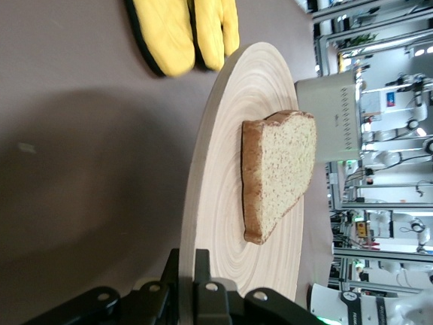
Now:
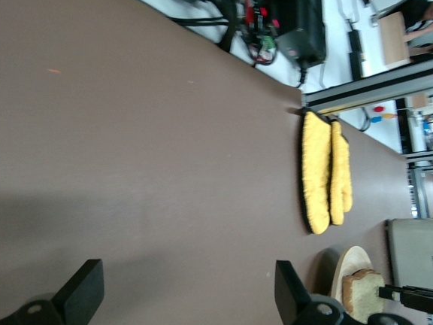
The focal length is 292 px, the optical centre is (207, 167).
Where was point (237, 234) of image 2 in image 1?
out of view
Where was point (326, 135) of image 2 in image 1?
out of view
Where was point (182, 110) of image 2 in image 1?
out of view
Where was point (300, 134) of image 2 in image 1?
out of view
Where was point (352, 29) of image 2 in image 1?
out of view
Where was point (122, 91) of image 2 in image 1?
out of view
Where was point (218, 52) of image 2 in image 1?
out of view
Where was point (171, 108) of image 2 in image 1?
out of view
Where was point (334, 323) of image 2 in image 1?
on the gripper
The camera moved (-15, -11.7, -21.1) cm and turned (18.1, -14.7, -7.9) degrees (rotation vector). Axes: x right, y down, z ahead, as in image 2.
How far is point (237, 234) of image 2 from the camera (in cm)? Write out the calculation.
Same point in image 1: out of view, so can't triangulate
Depth by eye ≈ 37.5 cm
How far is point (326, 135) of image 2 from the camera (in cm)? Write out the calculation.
Same point in image 1: out of view, so can't triangulate
Depth by eye ≈ 61.0 cm
